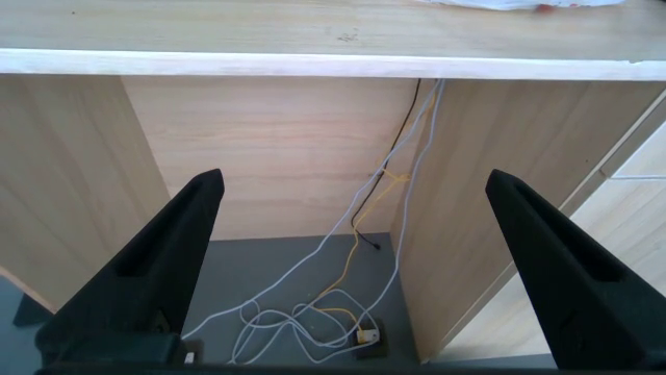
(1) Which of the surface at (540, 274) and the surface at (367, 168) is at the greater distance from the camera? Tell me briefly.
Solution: Farther: the surface at (367, 168)
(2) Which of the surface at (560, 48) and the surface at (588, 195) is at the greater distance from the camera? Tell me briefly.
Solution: Farther: the surface at (588, 195)
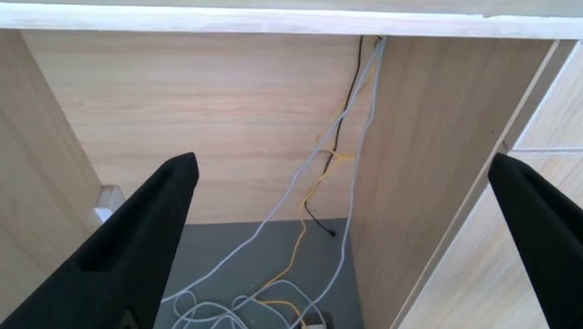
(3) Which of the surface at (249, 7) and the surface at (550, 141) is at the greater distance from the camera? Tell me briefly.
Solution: Farther: the surface at (550, 141)
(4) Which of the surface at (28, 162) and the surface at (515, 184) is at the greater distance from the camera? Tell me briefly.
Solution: Farther: the surface at (28, 162)
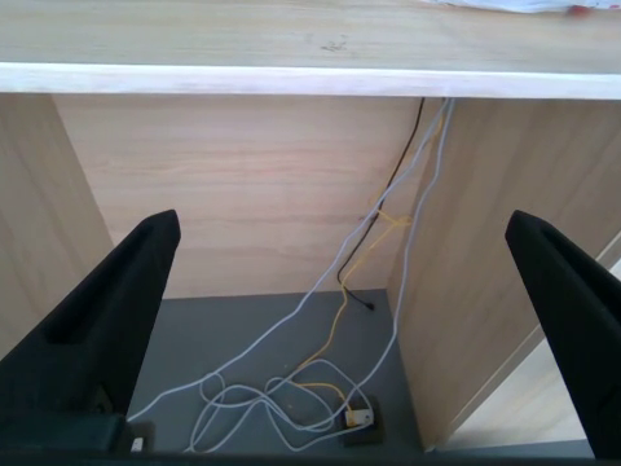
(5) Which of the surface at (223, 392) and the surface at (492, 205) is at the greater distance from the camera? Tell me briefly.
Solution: Farther: the surface at (223, 392)
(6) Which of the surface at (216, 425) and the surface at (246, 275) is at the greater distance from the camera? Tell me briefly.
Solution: Farther: the surface at (246, 275)
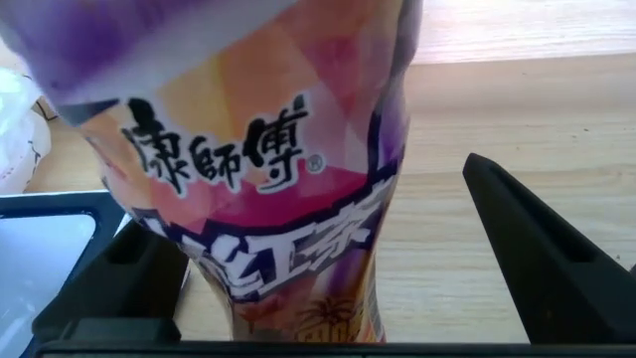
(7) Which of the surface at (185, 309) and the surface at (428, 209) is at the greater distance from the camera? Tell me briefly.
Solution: Farther: the surface at (428, 209)
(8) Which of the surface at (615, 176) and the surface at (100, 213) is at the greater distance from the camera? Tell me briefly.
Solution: Farther: the surface at (615, 176)
